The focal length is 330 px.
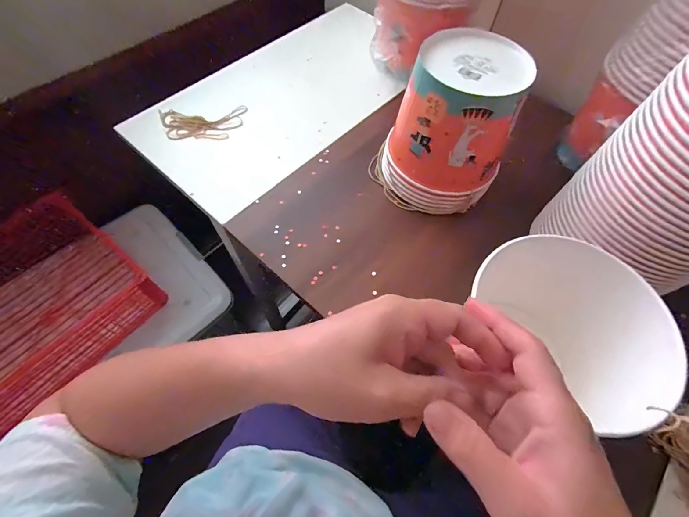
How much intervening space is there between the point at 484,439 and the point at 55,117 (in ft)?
2.680

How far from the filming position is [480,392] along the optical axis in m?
0.214

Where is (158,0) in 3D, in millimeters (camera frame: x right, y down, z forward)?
(-422, -586, 756)

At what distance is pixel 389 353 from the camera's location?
0.584ft

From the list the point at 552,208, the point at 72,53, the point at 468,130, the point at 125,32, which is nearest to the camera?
the point at 468,130

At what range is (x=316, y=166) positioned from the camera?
1.718 ft

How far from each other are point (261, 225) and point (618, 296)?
407 millimetres

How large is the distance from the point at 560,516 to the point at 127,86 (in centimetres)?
102.1

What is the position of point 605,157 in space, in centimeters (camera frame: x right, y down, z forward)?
(28.9, -11.1, 36.8)

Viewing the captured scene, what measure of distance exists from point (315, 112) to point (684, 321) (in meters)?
0.620

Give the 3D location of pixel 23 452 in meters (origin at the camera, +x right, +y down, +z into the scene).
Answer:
(-0.201, 0.121, 0.208)

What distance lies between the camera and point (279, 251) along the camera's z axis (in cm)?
44.5

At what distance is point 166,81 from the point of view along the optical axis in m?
0.878

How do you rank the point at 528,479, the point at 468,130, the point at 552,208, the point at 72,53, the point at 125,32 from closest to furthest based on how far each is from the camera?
the point at 528,479 < the point at 468,130 < the point at 552,208 < the point at 72,53 < the point at 125,32

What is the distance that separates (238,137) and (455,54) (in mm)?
347

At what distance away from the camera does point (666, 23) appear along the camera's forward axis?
363 millimetres

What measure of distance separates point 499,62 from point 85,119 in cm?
78.0

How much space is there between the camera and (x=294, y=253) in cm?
44.6

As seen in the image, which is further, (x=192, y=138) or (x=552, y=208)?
(x=192, y=138)

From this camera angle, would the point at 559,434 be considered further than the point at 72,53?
No

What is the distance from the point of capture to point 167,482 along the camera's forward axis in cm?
47.4

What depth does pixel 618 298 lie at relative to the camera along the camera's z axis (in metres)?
0.304

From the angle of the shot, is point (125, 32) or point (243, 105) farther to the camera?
point (125, 32)
